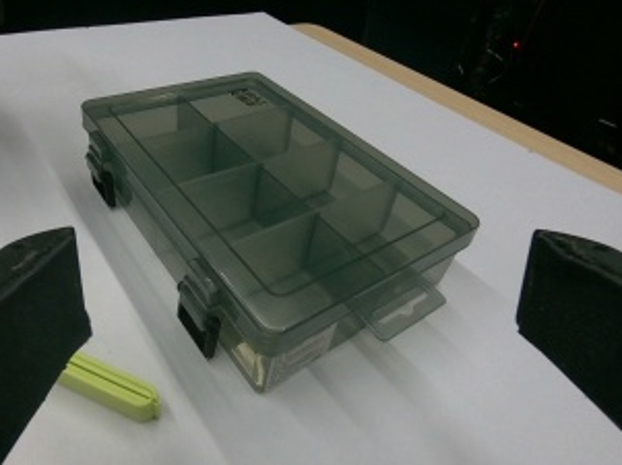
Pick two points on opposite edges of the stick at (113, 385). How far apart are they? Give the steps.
True size ≈ 1.5 cm
Edge pixels: (104, 406), (121, 371)
Size in pixels = √((121 - 104)² + (406 - 371)²) = 39 px
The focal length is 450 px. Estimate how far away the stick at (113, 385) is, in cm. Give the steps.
Distance from the camera = focal length · true size / size in pixels = 450 · 1.5 / 39 = 17.3 cm
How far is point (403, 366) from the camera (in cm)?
20.6
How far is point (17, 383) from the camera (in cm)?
6.6
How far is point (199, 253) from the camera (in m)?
0.18
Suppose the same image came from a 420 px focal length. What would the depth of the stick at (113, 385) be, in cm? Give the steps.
Distance from the camera = focal length · true size / size in pixels = 420 · 1.5 / 39 = 16.2 cm
